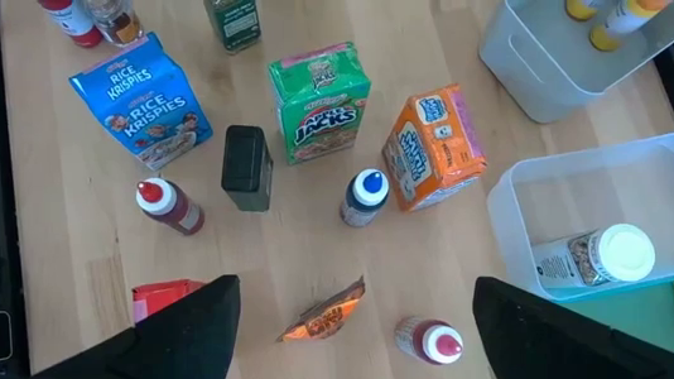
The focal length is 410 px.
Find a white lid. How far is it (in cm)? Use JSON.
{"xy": [625, 248], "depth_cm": 31.2}
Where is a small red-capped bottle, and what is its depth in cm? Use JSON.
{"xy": [165, 204], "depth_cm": 31.8}
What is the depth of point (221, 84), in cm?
44.1
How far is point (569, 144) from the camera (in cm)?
44.6
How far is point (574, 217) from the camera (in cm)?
42.9
